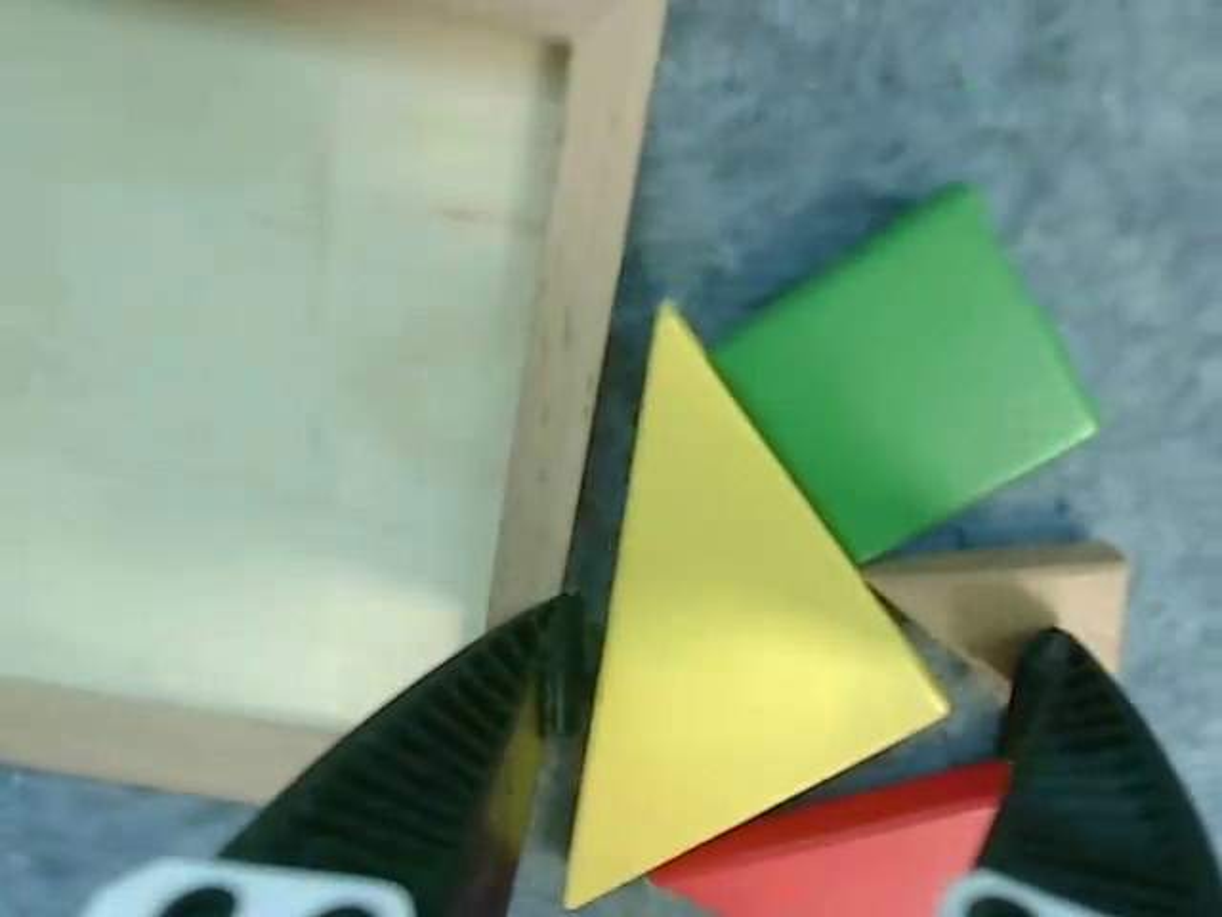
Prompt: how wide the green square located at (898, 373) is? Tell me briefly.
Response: About 3.4 centimetres, judging by the image.

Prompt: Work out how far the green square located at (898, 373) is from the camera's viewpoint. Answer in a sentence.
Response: It's roughly 10.4 centimetres from the lens.

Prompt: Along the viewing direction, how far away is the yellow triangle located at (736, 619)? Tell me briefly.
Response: Approximately 11.5 centimetres.

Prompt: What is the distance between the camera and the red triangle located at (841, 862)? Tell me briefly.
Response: 12.8 centimetres, roughly.

